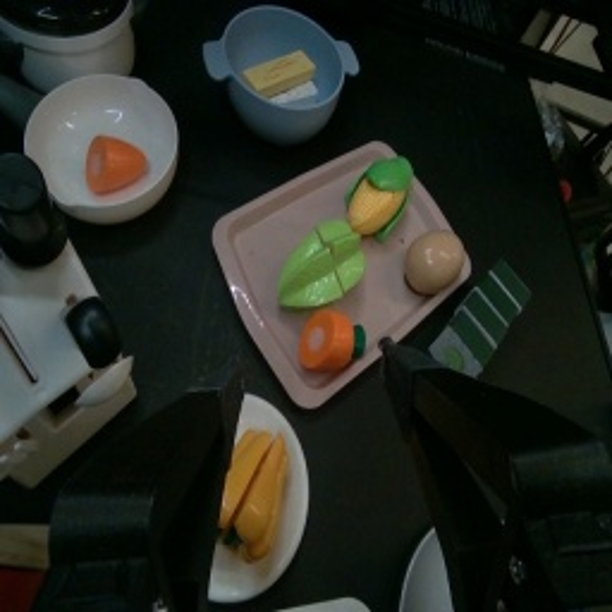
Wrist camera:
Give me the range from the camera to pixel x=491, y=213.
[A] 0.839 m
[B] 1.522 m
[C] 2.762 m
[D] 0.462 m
D
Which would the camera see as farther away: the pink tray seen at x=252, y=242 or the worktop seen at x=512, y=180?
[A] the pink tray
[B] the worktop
B
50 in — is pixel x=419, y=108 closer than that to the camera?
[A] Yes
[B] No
A
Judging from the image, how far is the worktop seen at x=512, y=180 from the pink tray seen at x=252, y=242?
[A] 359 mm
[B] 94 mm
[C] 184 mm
A
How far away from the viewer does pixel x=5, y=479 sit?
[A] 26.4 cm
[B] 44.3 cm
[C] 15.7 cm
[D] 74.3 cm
A
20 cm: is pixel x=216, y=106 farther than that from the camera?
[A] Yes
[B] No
A
